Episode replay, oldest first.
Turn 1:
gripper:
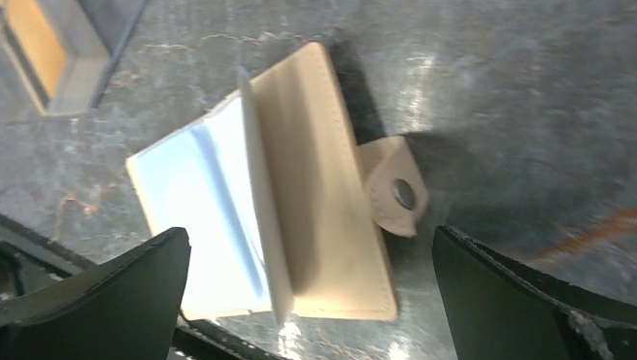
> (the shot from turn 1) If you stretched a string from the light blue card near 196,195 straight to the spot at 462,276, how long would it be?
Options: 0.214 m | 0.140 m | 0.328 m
0.140 m
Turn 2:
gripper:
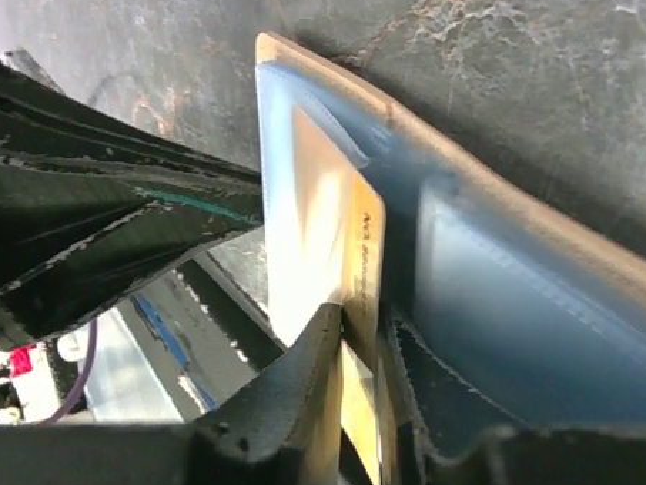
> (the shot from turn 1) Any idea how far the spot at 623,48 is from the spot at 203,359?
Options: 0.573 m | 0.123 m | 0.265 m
0.265 m
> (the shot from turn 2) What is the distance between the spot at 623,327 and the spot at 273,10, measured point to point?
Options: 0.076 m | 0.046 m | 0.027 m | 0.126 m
0.126 m
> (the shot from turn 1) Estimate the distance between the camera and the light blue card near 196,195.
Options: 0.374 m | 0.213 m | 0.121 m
0.213 m
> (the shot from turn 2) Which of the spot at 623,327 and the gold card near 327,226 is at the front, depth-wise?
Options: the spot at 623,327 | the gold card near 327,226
the spot at 623,327
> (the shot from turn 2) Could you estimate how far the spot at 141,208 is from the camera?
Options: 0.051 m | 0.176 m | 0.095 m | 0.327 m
0.176 m
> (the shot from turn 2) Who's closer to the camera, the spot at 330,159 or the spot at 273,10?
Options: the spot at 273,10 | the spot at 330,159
the spot at 330,159
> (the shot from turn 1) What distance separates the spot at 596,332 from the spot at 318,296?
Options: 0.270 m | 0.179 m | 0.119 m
0.119 m
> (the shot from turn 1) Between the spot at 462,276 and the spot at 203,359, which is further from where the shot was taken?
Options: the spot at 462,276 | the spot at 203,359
the spot at 203,359
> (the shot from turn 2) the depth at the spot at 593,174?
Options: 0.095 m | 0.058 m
0.095 m
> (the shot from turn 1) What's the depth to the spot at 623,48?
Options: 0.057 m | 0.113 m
0.113 m
